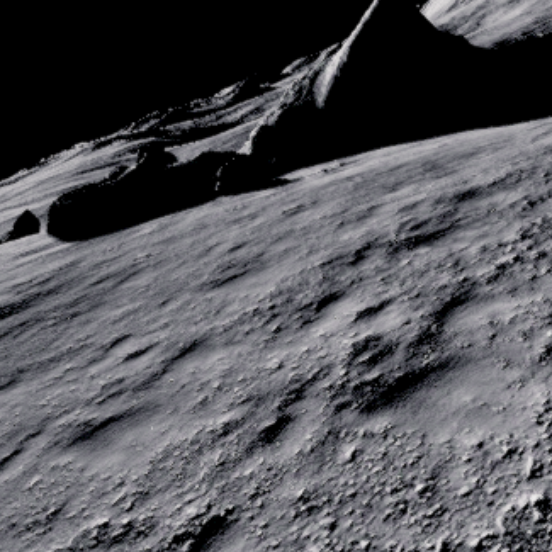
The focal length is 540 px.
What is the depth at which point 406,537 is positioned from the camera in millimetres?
3972

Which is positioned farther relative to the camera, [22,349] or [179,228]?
[179,228]

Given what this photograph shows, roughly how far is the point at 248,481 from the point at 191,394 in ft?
7.21

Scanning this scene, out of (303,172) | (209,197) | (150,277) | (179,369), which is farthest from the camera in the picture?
(209,197)

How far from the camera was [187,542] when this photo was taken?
4.91 meters

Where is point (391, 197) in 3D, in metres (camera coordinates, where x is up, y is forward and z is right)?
(1.76, 11.97, 2.63)

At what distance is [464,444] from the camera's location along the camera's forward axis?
452cm

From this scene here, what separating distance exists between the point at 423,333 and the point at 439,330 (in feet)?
0.60

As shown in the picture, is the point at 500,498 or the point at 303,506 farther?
the point at 303,506

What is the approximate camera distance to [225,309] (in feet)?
31.2

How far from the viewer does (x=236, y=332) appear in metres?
8.48

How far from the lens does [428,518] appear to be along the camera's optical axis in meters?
4.03

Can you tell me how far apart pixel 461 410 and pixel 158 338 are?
5.89 m

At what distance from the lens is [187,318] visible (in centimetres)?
984

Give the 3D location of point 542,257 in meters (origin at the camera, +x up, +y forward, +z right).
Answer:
(0.25, 6.83, 3.53)

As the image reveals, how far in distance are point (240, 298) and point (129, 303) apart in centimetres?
332

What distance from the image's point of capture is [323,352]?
6.88 metres

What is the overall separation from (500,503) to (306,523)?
1.57 meters

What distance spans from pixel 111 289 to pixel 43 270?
20.6ft

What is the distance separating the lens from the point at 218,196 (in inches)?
903

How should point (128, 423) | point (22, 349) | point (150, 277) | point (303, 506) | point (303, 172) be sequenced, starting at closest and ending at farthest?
point (303, 506), point (128, 423), point (22, 349), point (150, 277), point (303, 172)

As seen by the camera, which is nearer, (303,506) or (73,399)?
(303,506)

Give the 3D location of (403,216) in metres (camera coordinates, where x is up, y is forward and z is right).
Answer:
(1.17, 10.40, 2.52)
